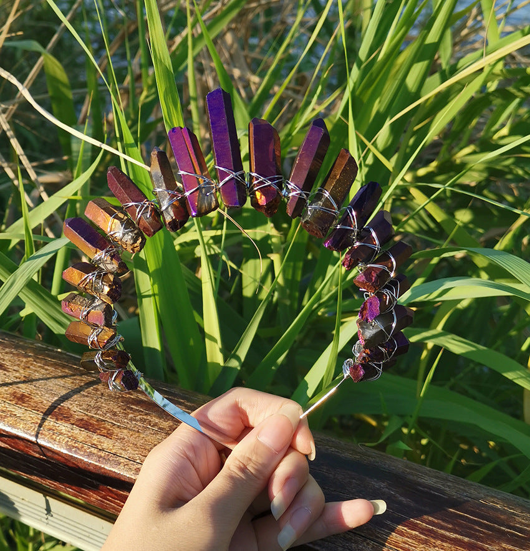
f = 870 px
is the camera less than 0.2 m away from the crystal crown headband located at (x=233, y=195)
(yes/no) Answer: No
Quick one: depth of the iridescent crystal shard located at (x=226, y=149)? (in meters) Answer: Approximately 0.386 m
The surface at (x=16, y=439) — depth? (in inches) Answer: Approximately 16.2 in
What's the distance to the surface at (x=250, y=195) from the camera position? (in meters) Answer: Approximately 0.397 m
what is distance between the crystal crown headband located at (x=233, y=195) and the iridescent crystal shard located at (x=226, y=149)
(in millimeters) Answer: Approximately 21 mm
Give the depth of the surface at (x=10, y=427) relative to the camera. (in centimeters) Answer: Approximately 40.9 cm
